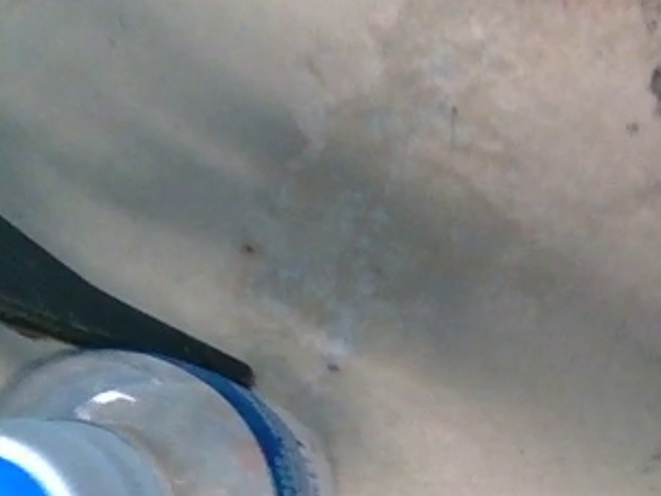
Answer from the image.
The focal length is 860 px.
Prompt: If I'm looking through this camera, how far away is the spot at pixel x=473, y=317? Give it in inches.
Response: approx. 10.5 inches

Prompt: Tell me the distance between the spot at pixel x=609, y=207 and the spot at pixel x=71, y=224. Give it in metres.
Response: approx. 0.176 metres

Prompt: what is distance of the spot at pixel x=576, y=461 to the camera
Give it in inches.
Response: approx. 9.9 inches

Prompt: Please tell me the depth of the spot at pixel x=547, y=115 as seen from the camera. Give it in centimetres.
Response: approx. 28.5 centimetres

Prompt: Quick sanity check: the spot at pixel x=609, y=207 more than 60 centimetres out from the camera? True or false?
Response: false

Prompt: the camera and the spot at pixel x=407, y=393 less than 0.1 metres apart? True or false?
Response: false

